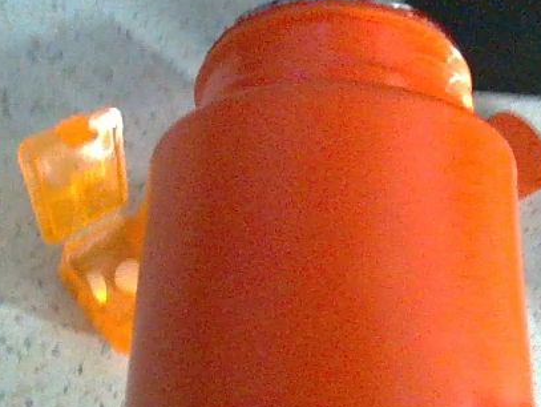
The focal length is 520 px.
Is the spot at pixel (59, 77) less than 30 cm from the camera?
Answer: Yes.
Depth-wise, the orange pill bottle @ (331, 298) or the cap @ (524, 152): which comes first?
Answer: The orange pill bottle.
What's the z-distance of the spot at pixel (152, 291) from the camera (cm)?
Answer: 5.8 cm.
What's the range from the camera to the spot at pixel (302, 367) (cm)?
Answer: 4.7 cm.
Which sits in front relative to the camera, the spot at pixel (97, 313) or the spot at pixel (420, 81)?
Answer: The spot at pixel (420, 81).
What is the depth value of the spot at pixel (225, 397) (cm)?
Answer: 4.9 cm.
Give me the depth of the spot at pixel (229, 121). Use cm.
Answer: 5.7 cm.
